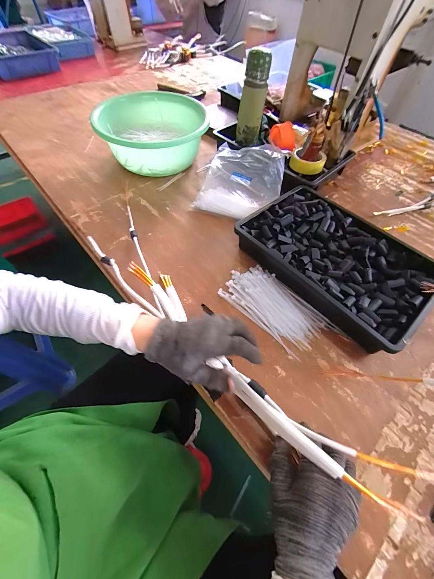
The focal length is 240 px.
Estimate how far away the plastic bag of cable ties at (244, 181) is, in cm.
64.4
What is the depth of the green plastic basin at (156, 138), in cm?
70.6
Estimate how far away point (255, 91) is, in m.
0.625
